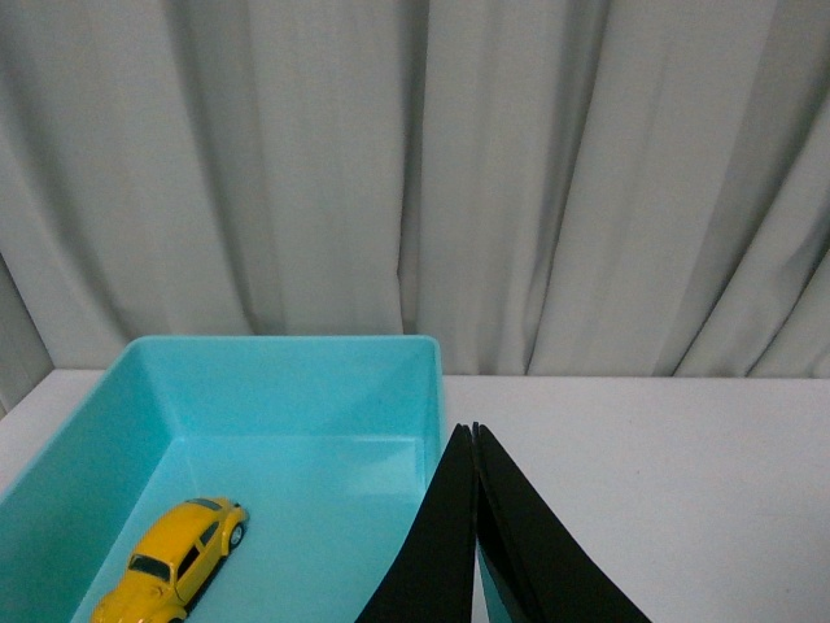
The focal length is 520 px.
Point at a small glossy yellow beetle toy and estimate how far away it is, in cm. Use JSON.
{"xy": [171, 562], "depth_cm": 30.3}
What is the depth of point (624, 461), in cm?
43.6
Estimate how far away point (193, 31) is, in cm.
36.1
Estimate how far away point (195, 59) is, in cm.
36.9
